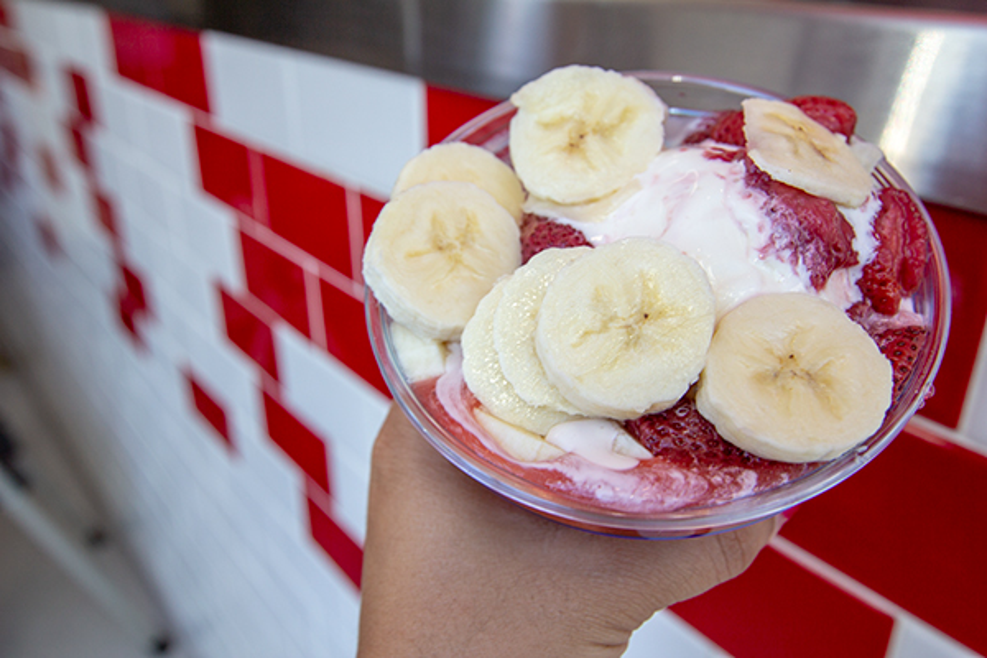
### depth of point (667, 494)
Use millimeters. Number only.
171

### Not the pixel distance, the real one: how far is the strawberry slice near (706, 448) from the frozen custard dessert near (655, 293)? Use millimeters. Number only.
31

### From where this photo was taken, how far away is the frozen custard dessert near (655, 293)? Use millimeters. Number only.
180

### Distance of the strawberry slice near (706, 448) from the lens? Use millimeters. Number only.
180

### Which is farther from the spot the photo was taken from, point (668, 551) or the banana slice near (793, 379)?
point (668, 551)

